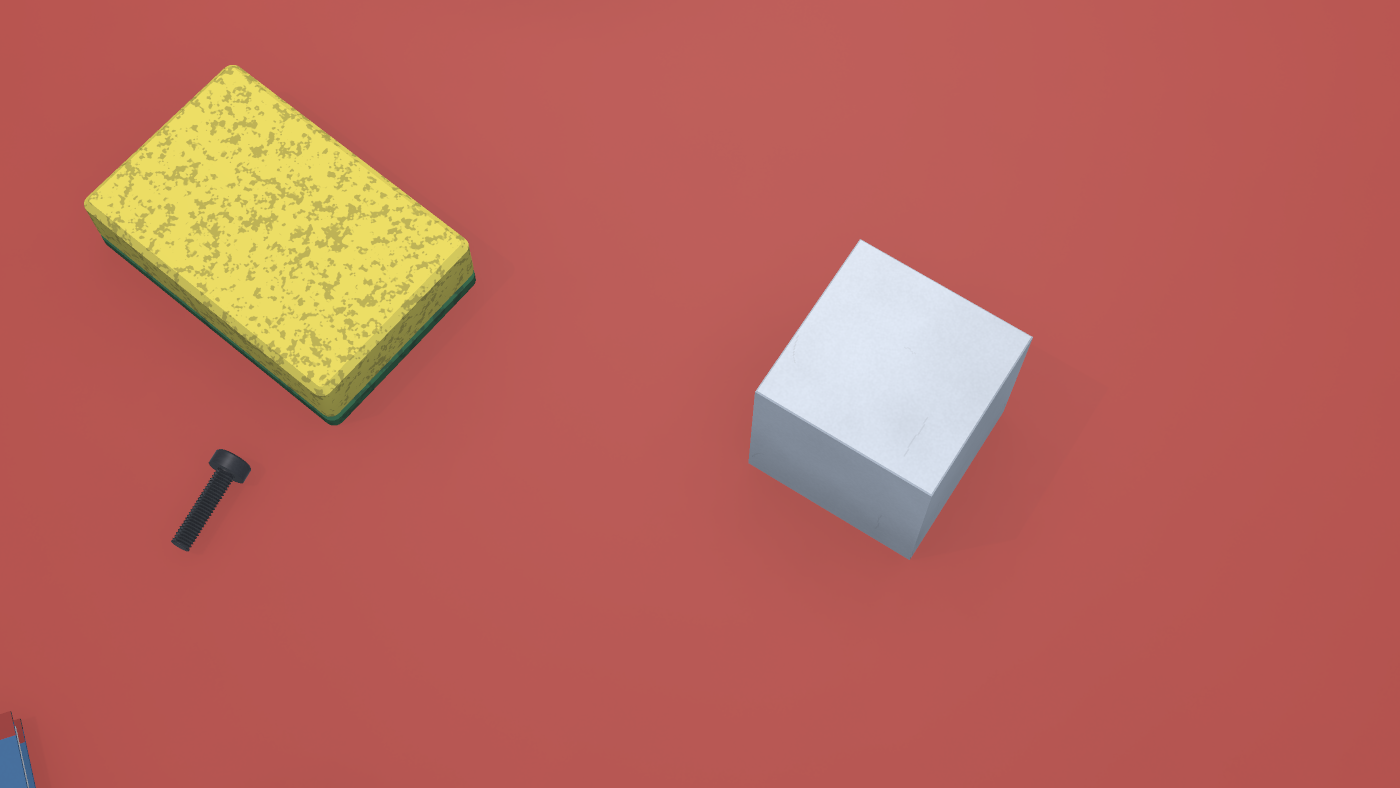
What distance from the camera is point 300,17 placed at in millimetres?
639

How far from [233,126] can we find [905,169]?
0.204 metres

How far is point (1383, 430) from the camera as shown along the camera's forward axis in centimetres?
58.8

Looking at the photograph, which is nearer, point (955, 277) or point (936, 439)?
point (936, 439)

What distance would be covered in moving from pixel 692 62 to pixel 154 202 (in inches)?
6.76

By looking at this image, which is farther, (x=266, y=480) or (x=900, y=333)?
(x=266, y=480)

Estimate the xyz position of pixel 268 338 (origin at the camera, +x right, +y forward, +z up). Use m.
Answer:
(-0.122, 0.567, 0.016)

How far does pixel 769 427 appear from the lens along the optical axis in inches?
21.54

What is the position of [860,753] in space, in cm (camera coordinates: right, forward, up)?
(4.4, 54.9, -9.9)

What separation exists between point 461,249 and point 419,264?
1.3 cm

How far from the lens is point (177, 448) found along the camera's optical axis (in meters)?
0.581

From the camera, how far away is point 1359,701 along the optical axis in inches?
21.89

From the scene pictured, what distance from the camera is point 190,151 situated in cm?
59.0

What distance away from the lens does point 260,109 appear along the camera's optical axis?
1.956 ft

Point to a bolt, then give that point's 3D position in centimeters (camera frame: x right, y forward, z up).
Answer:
[211, 495], at (-13.9, 56.7, -2.9)

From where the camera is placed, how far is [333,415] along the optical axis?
57.7 centimetres

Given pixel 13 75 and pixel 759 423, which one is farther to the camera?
pixel 13 75

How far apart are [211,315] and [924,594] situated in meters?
0.220
